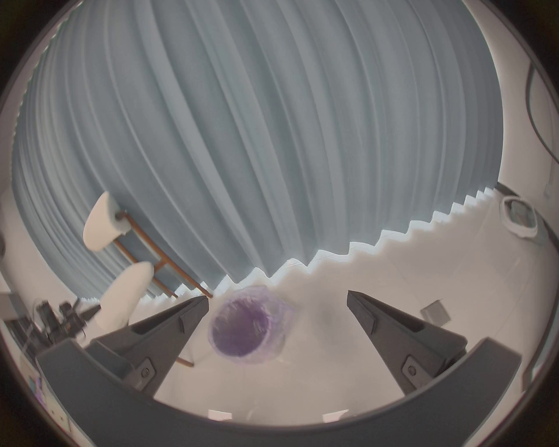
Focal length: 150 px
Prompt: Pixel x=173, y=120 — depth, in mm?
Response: around 397 millimetres

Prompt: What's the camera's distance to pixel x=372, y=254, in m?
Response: around 0.752 metres

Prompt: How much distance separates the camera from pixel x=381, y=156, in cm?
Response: around 51.0 centimetres

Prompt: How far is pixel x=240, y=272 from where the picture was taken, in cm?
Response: around 87.7 centimetres

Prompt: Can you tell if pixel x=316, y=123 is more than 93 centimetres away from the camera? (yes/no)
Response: no

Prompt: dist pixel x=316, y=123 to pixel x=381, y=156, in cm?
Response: around 30.1 centimetres

